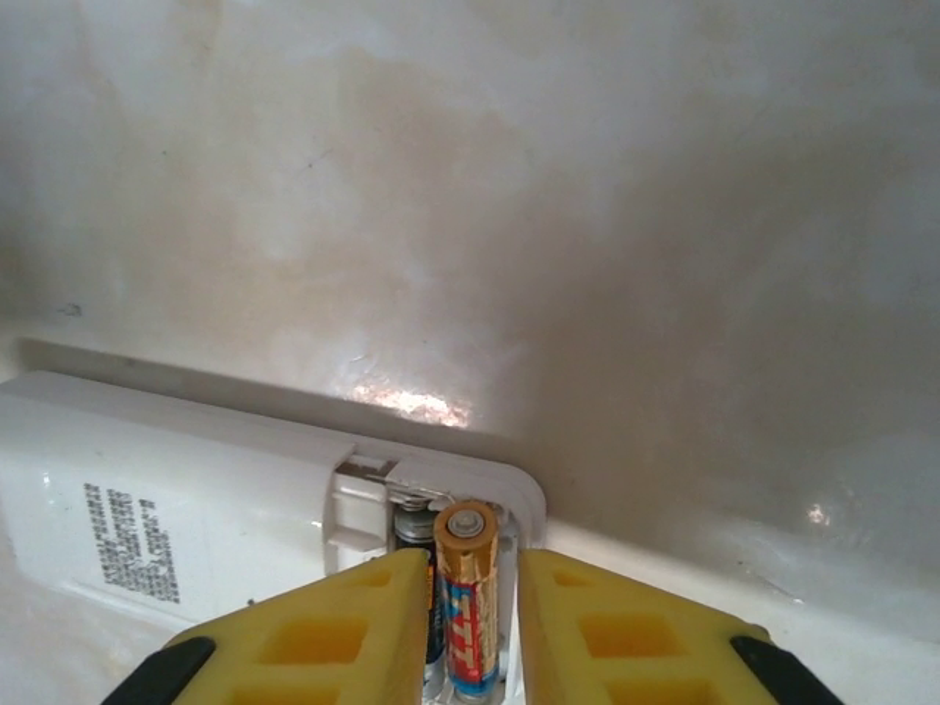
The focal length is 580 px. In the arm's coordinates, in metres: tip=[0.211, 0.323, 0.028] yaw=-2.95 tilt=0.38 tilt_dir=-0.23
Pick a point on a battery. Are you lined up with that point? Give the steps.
Battery: at (464, 528)
Spot straight below the gripper: (474, 577)
Error right in the image ~ -0.001 m
Error up in the image ~ 0.008 m
Image right, in the arm's axes = (cos(yaw), sin(yaw)) = (cos(-2.95), sin(-2.95)) = (-0.982, -0.190)
Image up, in the arm's axes = (-sin(yaw), cos(yaw)) = (0.190, -0.982)
Move = error right * image right + error up * image up = -0.001 * (-0.982, -0.190) + 0.008 * (0.190, -0.982) = (0.003, -0.008) m
New position = tip + move = (0.211, 0.323) + (0.003, -0.008) = (0.214, 0.315) m
Length of the move = sqrt(0.003**2 + (-0.008)**2) = 0.009 m
Lined up (within 0.02 m)? 0.009 < 0.02, so yes
